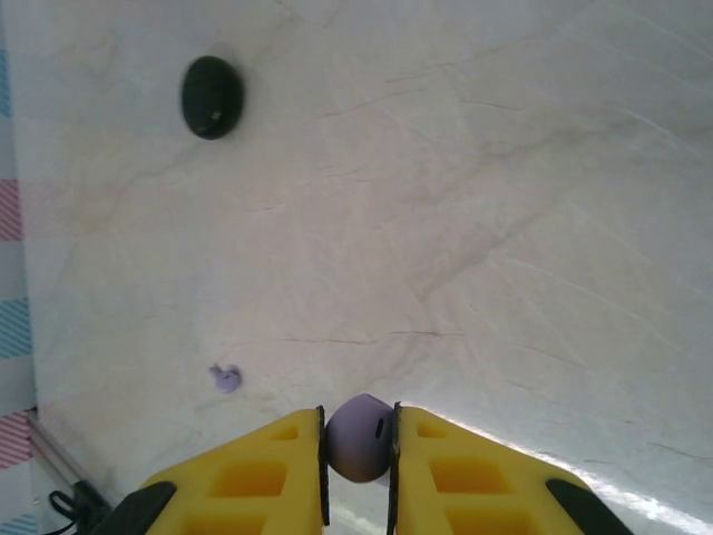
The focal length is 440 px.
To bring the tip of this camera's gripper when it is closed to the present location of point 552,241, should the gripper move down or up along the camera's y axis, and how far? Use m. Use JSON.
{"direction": "up", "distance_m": 0.046}

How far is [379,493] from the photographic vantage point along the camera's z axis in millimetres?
234

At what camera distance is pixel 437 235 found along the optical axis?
19.6 centimetres

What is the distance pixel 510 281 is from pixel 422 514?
0.137m

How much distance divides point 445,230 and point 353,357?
0.087 metres

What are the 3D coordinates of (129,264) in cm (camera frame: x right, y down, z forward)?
(-19.9, -0.4, 39.1)

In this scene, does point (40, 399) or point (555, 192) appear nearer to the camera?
point (555, 192)

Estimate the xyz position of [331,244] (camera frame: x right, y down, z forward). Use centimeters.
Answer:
(-1.1, -1.3, 23.7)

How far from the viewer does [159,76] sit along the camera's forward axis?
0.329 m

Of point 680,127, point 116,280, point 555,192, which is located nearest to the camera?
point 680,127

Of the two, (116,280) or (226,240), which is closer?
(226,240)

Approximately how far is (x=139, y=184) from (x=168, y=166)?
51 millimetres

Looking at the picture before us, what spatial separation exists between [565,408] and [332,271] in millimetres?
128

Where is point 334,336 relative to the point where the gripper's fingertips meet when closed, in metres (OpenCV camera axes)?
(-0.011, 0.002, 0.149)

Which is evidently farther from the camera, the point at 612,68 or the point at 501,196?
the point at 501,196

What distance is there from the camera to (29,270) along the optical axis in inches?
23.12

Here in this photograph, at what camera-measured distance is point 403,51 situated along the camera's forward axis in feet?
0.645

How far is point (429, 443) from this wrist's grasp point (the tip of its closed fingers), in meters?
0.023

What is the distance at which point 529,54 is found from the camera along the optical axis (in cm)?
16.3

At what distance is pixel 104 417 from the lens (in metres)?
0.471

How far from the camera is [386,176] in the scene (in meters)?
0.210

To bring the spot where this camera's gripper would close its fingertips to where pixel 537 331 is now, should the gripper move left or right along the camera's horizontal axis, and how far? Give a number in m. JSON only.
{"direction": "right", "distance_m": 0.072}

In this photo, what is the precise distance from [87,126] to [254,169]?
0.848 feet

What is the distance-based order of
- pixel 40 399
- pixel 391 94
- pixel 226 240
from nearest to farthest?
pixel 391 94, pixel 226 240, pixel 40 399

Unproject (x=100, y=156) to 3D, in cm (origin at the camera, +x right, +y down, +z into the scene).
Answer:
(-23.5, -10.5, 40.7)

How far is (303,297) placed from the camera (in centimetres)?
25.4
